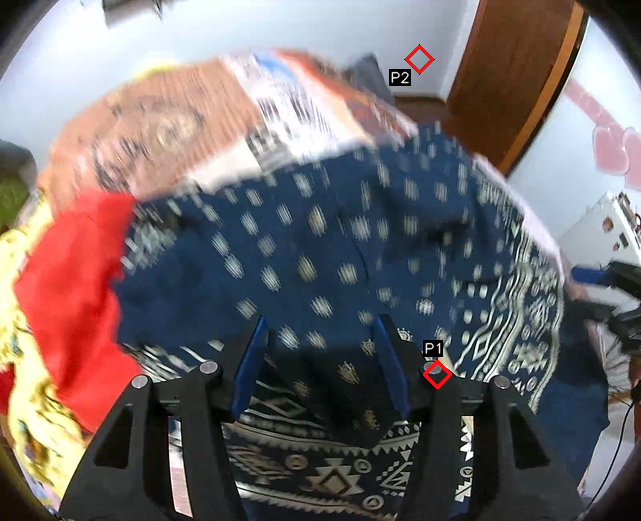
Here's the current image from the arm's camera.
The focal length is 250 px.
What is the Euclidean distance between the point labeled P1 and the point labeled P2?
2.024 metres.
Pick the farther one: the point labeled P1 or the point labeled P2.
The point labeled P2.
